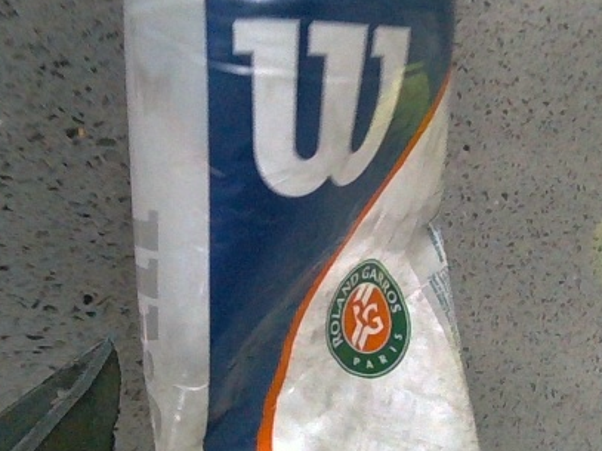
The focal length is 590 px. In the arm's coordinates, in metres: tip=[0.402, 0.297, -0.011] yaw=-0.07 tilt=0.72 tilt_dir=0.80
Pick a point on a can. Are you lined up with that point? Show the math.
Can: at (343, 324)
Going straight down, the gripper lands at: (292, 337)
Error right in the picture ≈ 0.015 m
Error up in the picture ≈ 0.001 m
Picture right, in the arm's axes = (cos(yaw), sin(yaw)) = (cos(-0.07), sin(-0.07)) = (0.998, -0.070)
Picture up, in the arm's axes = (-sin(yaw), cos(yaw)) = (0.070, 0.998)
Move = error right × picture right + error up × picture up = 0.015 × (0.998, -0.070) + 0.001 × (0.070, 0.998) = (0.015, 0.000) m
Goal = tip + move = (0.402, 0.297) + (0.015, 0.000) = (0.417, 0.297) m
Distance to move = √(0.015² + 0.000²) = 0.015 m
Lined up (within 0.02 m)? 0.015 < 0.02, so yes
